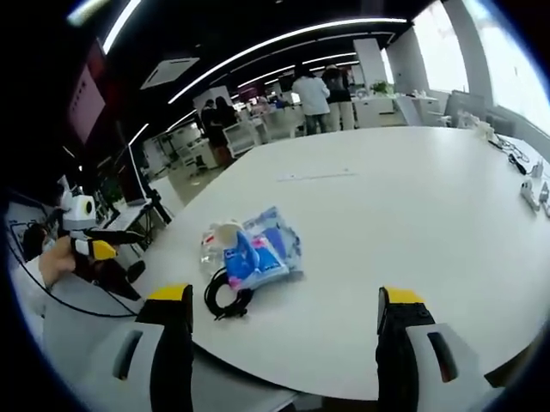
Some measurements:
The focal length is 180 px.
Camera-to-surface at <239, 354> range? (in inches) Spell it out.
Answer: eight inches
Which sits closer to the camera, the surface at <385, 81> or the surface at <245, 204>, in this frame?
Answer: the surface at <245, 204>
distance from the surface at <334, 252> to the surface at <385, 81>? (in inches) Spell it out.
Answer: two hundred thirty inches
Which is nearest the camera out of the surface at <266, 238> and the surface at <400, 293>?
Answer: the surface at <400, 293>
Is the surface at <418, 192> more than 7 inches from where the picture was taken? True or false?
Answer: true
